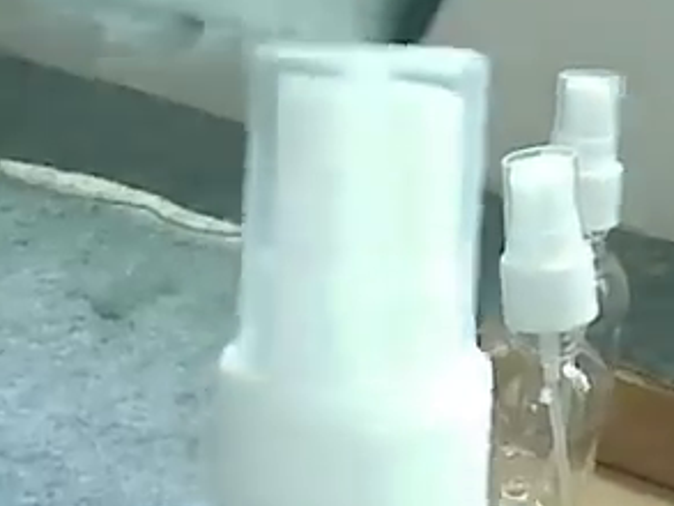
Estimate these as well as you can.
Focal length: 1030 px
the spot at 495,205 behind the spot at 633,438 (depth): 16.4 centimetres
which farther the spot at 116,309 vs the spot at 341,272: The spot at 116,309
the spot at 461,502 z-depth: 9.5 centimetres
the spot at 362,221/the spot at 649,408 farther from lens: The spot at 649,408
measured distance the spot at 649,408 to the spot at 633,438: 1.4 centimetres
